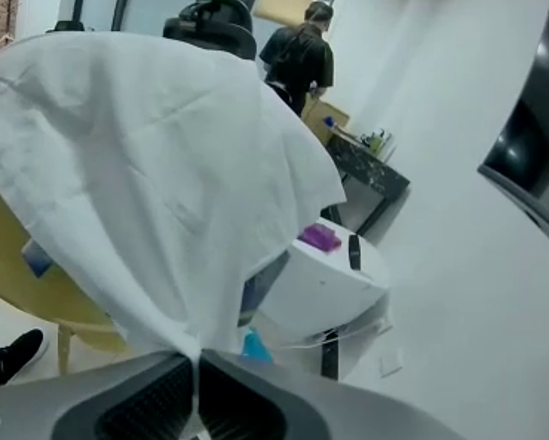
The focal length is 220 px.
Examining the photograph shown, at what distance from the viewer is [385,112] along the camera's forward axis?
1.949m

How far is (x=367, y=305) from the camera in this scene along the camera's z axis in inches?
37.03

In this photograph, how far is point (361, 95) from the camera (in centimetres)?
209.0

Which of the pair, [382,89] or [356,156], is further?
[382,89]

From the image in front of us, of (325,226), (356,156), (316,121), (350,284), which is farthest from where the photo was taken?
(316,121)

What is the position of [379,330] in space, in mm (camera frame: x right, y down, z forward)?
(461, 443, 900)

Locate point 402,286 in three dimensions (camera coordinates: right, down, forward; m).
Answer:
(0.555, 0.262, 0.935)

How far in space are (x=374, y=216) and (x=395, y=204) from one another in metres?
0.136

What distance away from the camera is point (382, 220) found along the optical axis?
1.327m

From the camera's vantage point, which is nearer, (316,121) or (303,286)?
(303,286)

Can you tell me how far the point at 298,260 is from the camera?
905 millimetres

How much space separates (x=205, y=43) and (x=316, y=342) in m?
1.419

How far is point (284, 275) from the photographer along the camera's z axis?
959 millimetres

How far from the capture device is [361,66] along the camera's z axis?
2.038m

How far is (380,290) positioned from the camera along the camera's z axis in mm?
899

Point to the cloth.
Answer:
(152, 165)

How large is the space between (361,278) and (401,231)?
425 mm

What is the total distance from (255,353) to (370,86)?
2289 mm
